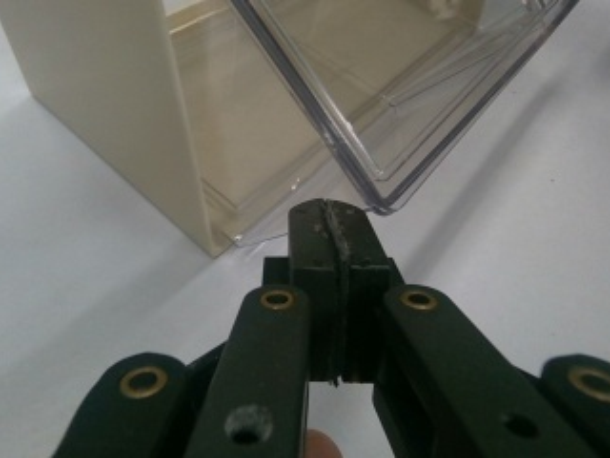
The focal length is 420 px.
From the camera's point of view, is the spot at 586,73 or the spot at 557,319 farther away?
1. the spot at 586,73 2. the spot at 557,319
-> 1.
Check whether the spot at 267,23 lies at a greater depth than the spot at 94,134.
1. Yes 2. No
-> 2.
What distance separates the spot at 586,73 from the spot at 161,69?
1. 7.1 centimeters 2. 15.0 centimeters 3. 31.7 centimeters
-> 3.
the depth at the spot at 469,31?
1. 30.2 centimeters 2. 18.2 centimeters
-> 1.
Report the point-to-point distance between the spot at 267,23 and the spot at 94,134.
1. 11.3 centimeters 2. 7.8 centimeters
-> 1.
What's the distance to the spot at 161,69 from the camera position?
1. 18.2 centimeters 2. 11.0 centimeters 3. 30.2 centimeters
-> 2.
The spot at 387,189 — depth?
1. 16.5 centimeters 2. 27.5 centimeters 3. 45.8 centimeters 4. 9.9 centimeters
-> 4.
